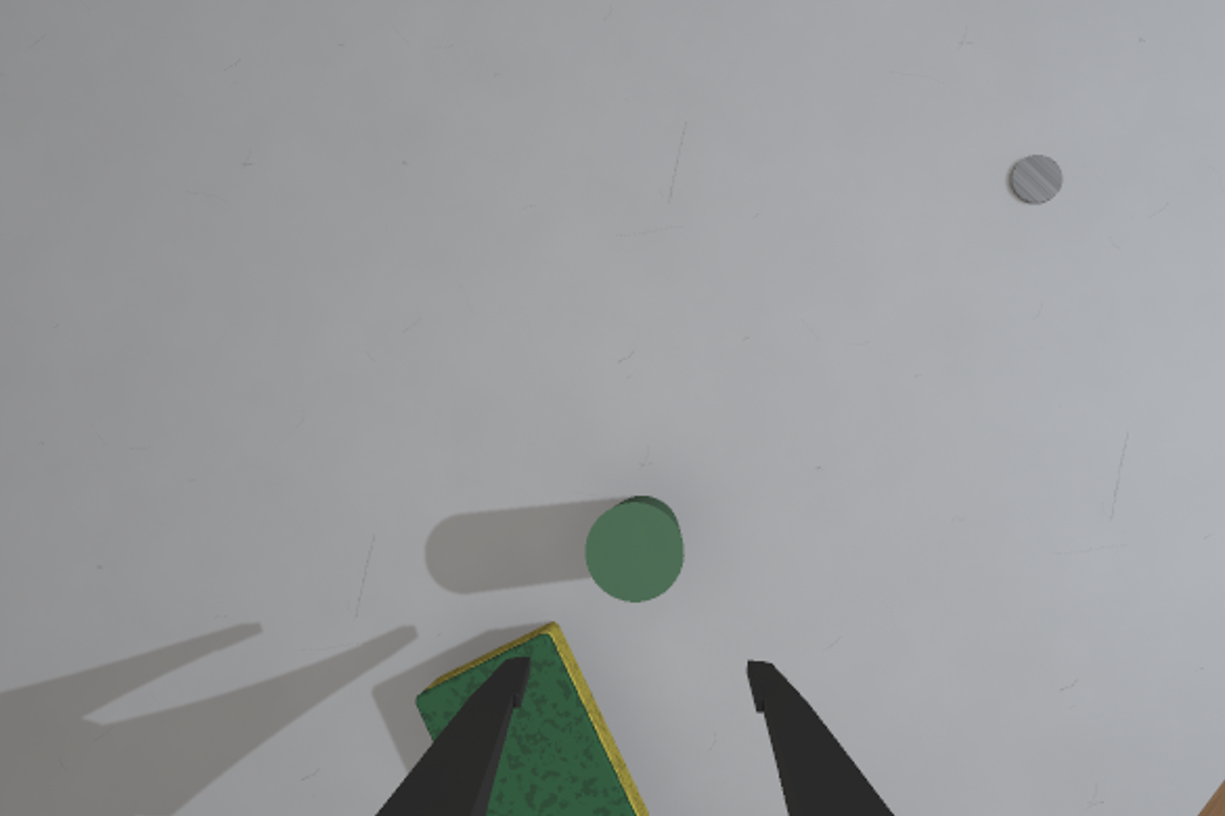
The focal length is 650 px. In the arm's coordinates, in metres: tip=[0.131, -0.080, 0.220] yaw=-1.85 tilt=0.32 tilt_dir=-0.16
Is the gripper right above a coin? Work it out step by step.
Coin: pixel (1035, 178)
Spot straight below the gripper: (650, 585)
Gap right in the picture ≈ 0.172 m
Gap up in the picture ≈ 0.186 m
Picture right, in the arm's axes = (cos(yaw), sin(yaw)) = (cos(-1.85), sin(-1.85)) = (-0.276, -0.961)
Picture up, in the arm's axes = (-sin(yaw), cos(yaw)) = (0.961, -0.276)
Move = gap right × picture right + gap up × picture up = 0.172 × (-0.276, -0.961) + 0.186 × (0.961, -0.276) = (0.131, -0.217) m
New position = tip + move = (0.131, -0.080) + (0.131, -0.217) = (0.262, -0.297) m
Length of the move = √(0.131² + (-0.217)²) = 0.253 m
Lined up (within 0.02 m)? 0.253 ≥ 0.02, so no
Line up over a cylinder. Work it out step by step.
Cylinder: pixel (635, 549)
Spot straight below the gripper: (650, 585)
Gap right in the picture ≈ -0.004 m
Gap up in the picture ≈ 0.025 m
Picture right, in the arm's axes = (cos(yaw), sin(yaw)) = (cos(-1.85), sin(-1.85)) = (-0.276, -0.961)
Picture up, in the arm's axes = (-sin(yaw), cos(yaw)) = (0.961, -0.276)
Move = gap right × picture right + gap up × picture up = -0.004 × (-0.276, -0.961) + 0.025 × (0.961, -0.276) = (0.025, -0.003) m
New position = tip + move = (0.131, -0.080) + (0.025, -0.003) = (0.156, -0.083) m
Length of the move = √(0.025² + (-0.003)²) = 0.025 m
Lined up already (within 0.02 m)? 0.025 ≥ 0.02, so no
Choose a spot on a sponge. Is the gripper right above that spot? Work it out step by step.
Sponge: pixel (547, 775)
Spot straight below the gripper: (650, 585)
Gap right in the picture ≈ -0.042 m
Gap up in the picture ≈ -0.074 m
Picture right, in the arm's axes = (cos(yaw), sin(yaw)) = (cos(-1.85), sin(-1.85)) = (-0.276, -0.961)
Picture up, in the arm's axes = (-sin(yaw), cos(yaw)) = (0.961, -0.276)
Move = gap right × picture right + gap up × picture up = -0.042 × (-0.276, -0.961) + (-0.074) × (0.961, -0.276) = (-0.060, 0.061) m
New position = tip + move = (0.131, -0.080) + (-0.060, 0.061) = (0.071, -0.019) m
Length of the move = √((-0.060)² + 0.061²) = 0.086 m
Lined up (within 0.02 m)? 0.086 ≥ 0.02, so no
